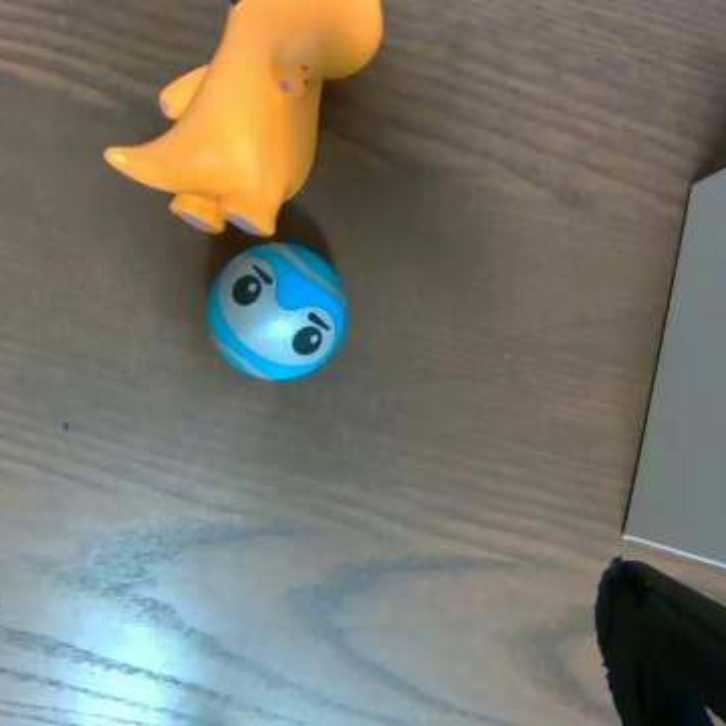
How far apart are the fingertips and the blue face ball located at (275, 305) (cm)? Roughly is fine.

About 17 centimeters.

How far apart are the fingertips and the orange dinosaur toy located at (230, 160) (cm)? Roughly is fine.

About 20 centimeters.

